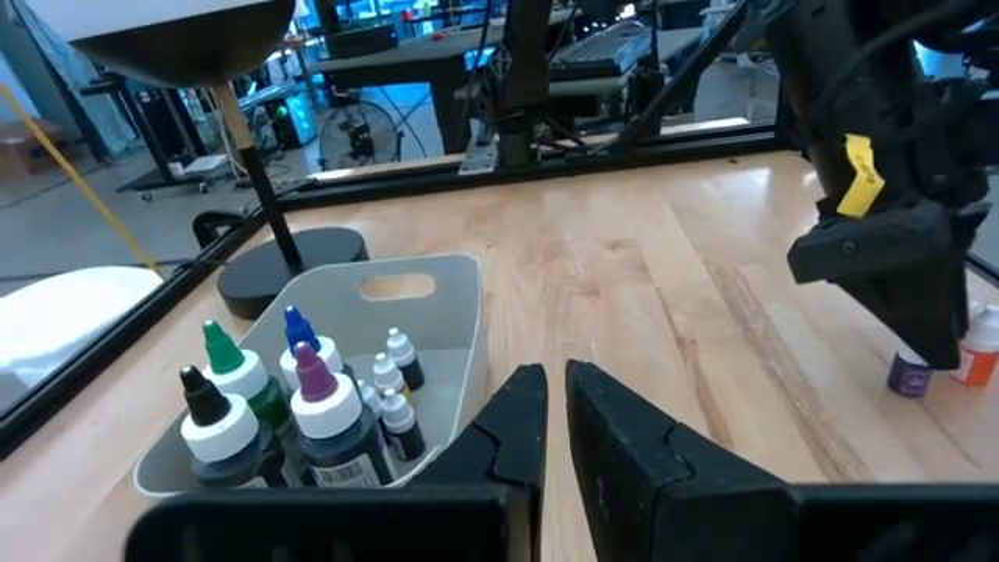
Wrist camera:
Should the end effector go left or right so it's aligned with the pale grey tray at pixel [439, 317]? left
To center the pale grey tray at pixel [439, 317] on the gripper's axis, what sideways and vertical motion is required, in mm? 59 mm to the left, 95 mm down
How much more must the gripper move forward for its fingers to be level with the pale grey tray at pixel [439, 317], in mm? 251 mm
